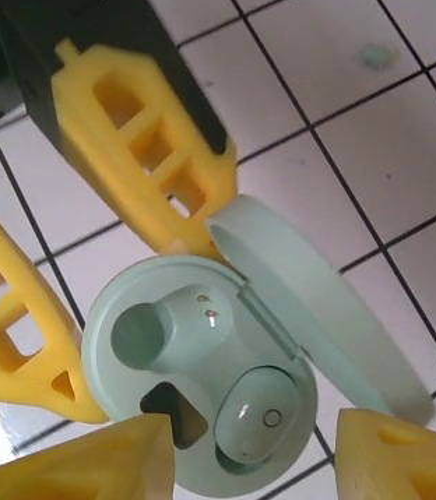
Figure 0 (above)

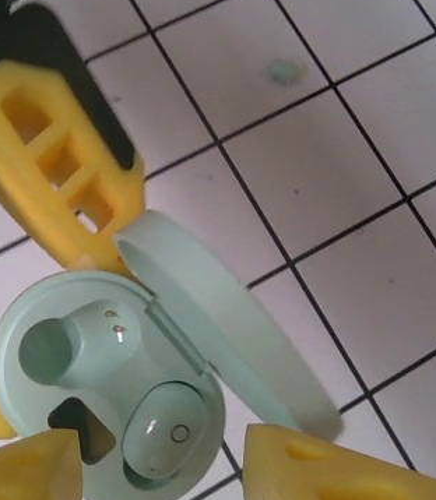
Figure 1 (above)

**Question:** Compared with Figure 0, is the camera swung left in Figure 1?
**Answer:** no

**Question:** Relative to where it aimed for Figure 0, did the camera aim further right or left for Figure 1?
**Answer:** right

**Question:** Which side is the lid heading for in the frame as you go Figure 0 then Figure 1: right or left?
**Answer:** left

